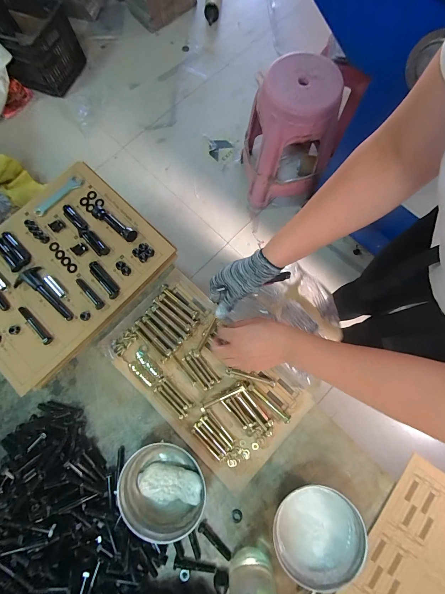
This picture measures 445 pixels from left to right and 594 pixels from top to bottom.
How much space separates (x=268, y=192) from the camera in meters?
1.321

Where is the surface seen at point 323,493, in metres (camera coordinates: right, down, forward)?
(0.176, 0.340, 0.473)

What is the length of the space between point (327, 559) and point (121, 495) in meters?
0.365

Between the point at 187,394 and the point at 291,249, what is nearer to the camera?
the point at 291,249

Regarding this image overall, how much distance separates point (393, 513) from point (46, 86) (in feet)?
8.705

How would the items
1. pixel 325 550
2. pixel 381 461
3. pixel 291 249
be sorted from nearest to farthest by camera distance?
pixel 291 249
pixel 325 550
pixel 381 461

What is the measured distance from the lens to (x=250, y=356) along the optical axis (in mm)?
443

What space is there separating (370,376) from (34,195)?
6.097ft

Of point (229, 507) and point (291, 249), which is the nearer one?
point (291, 249)

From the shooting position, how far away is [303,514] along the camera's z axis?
47.2 cm

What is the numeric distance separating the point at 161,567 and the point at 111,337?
425 millimetres

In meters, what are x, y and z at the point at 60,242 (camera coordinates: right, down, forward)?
(-0.338, -0.113, 0.572)

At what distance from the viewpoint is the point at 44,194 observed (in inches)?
61.80

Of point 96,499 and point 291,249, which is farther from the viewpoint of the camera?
point 96,499

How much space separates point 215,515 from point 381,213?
0.580 m

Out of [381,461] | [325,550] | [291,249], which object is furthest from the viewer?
[381,461]

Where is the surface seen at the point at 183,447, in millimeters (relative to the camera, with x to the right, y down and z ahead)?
(-75, 288, 523)

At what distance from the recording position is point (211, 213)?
4.726 feet

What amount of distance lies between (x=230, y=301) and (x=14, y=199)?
1614mm

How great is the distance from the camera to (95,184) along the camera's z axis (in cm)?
59.4

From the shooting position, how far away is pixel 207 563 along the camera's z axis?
0.487 metres

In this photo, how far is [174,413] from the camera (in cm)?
52.7

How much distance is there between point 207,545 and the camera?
50.6cm
